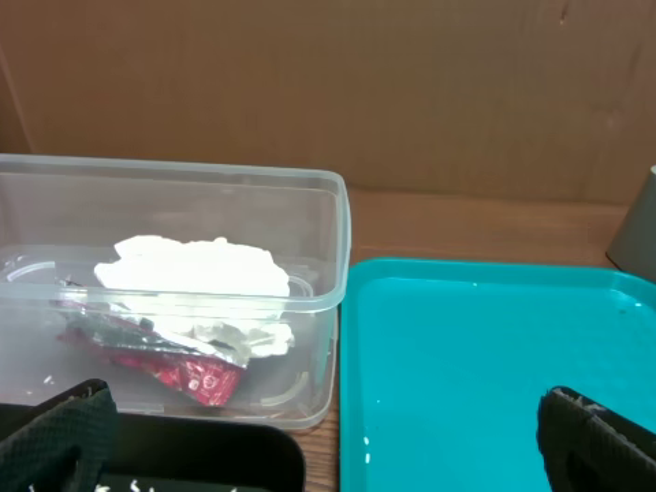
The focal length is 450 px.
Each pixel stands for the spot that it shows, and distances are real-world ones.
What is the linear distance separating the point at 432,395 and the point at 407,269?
0.145 metres

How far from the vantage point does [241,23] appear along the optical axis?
525 millimetres

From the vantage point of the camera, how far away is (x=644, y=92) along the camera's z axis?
1.752 ft

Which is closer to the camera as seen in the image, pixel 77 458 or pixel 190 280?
pixel 77 458

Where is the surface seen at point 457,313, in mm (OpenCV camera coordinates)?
(112, 59, 385)

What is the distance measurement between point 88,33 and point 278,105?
24.7 centimetres

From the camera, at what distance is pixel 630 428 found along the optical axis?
72mm

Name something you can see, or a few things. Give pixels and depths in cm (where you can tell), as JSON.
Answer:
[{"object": "red wrapper", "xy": [194, 381], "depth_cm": 28.3}, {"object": "napkin", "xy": [197, 274], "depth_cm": 33.8}, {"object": "tub", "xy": [324, 294]}]

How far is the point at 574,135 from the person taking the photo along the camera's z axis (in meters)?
0.568

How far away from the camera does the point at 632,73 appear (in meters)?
0.524

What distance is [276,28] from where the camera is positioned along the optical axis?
524 millimetres

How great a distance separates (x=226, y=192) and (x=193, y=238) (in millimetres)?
63

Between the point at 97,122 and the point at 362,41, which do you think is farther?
the point at 97,122

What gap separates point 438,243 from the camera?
1.627ft

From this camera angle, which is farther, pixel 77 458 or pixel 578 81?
pixel 578 81

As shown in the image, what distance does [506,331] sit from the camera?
36.7cm

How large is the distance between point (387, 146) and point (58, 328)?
0.441 m

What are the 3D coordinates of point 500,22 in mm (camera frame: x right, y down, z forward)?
(198, -256, 504)
